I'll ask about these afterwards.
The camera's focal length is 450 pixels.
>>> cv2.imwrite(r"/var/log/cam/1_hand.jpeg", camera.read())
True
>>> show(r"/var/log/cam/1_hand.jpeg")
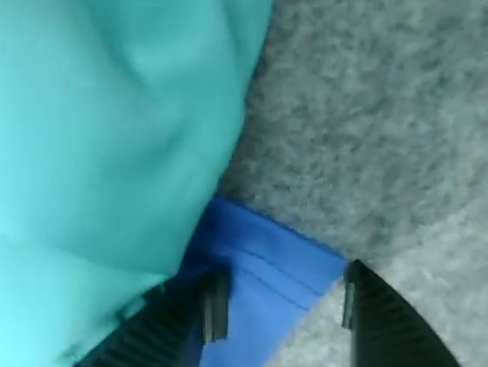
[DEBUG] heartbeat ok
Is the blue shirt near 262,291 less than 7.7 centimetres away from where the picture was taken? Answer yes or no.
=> no
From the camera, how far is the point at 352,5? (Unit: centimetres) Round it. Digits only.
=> 9
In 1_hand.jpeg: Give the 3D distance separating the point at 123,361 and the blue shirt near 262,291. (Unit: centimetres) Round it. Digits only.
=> 4
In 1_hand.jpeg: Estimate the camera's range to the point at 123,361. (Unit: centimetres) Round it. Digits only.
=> 9
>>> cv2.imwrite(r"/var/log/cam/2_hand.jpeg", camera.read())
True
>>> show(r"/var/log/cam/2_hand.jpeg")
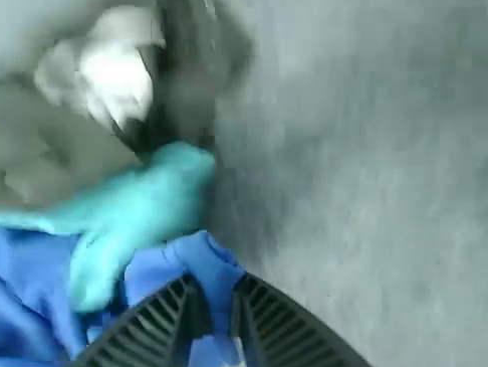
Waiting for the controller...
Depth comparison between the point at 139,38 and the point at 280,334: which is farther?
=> point at 139,38
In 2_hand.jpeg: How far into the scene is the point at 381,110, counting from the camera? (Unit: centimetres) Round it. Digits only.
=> 26
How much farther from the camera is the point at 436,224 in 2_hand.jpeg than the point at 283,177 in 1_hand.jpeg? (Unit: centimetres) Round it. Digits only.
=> 15
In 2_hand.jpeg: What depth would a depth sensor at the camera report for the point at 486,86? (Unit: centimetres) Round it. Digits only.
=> 25
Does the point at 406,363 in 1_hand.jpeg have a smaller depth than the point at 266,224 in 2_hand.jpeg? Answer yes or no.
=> yes
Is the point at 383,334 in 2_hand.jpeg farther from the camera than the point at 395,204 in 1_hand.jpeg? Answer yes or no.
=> yes
